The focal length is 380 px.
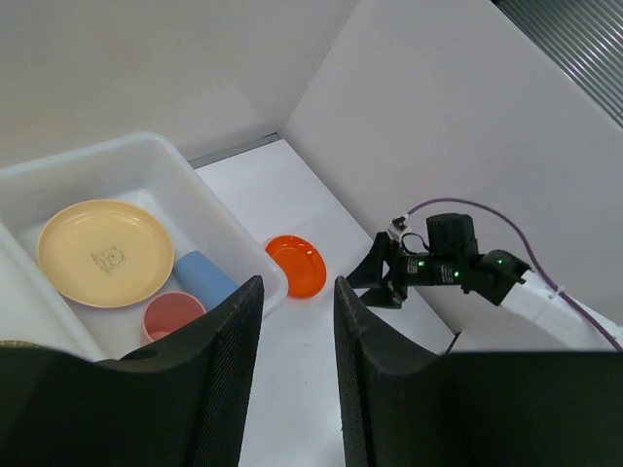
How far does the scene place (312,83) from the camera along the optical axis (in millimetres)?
962

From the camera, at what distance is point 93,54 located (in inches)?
19.41

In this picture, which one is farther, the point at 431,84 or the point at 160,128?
the point at 431,84

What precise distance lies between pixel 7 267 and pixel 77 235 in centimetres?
10.4

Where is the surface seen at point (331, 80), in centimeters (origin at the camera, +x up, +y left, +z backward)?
(38.1, -4.8, -92.7)

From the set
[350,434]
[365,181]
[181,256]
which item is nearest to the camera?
[350,434]

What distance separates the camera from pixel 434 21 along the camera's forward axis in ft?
2.418

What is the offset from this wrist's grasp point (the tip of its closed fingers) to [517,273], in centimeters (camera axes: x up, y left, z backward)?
(-3.7, -30.8, -40.7)

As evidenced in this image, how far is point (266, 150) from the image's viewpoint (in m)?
1.010

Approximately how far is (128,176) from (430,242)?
1.840ft

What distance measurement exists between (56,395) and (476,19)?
842mm

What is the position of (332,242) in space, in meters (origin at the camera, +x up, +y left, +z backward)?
(-0.014, -0.051, -0.941)

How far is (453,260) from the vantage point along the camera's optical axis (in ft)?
2.003

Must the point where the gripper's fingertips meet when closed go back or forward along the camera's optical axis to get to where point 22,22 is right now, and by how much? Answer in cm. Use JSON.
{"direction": "forward", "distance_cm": 25.7}

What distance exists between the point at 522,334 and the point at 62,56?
1.019 metres

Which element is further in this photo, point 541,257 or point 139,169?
point 541,257

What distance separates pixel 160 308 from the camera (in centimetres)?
53.7

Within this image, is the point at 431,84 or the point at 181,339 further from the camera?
the point at 431,84

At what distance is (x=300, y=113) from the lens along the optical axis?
1.025 m

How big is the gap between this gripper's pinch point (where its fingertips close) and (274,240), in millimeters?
695

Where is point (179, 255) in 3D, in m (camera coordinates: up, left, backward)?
(-0.035, 0.250, -0.723)

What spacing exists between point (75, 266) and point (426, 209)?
72.7 cm

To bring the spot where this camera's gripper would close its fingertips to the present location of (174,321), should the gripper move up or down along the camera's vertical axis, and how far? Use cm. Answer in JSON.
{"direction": "down", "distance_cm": 10.5}

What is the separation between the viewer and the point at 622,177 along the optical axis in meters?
0.657

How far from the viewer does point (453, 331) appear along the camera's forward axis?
3.234ft

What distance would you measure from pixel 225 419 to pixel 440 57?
82.9 cm

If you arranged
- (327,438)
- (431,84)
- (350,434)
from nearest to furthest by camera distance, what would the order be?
(350,434) < (327,438) < (431,84)
